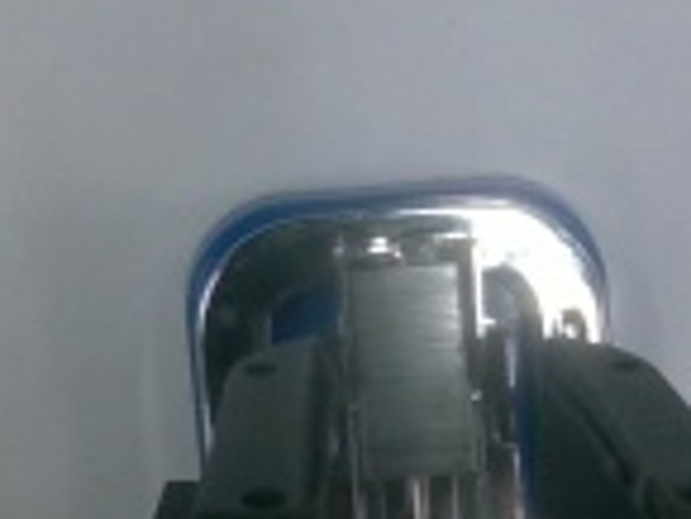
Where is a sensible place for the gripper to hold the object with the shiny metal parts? By its sides, gently.
What is the distance between the camera and pixel (173, 111)? (in millimeters) Roughly is fine. It's about 150 millimeters away.
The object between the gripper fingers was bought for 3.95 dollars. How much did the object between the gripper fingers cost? It cost 3.95 dollars.
Tell me the distance from the camera to the stapler @ (402, 340). (in millimeters) Roughly is fine. Approximately 101 millimeters.
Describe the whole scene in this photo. A blue object with shiny metal parts, which looks like a stapler, is seen up close against a plain, pale grey background. Dark gripper fingers reach in from the bottom, one on each side of it. The picture is rather blurry, with a bright glare on the metal at the right.
Pixel (393, 64) is how far from the camera? (in millimeters) Roughly is fine. Looks like 150 millimeters.
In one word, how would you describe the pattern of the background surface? Plain
